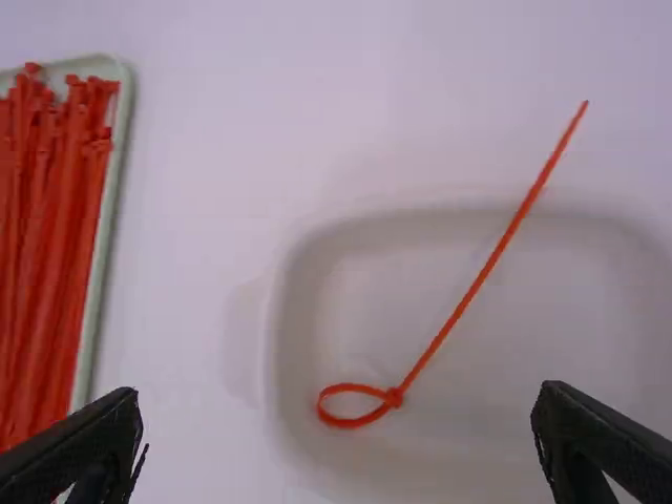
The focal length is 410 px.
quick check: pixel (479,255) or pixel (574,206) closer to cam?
pixel (574,206)
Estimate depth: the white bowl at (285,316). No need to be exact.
21 cm
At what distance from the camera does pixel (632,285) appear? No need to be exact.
19 cm
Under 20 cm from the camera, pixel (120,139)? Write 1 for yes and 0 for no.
0
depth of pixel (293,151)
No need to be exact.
27 cm
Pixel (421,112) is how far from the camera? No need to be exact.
25 cm
